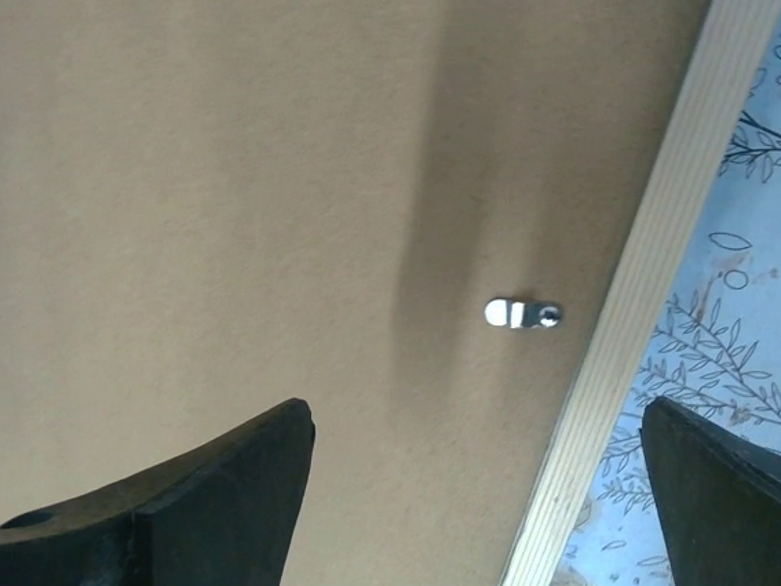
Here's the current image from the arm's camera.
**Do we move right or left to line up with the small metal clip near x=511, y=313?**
Right.

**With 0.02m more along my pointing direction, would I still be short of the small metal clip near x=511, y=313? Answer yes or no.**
Yes.

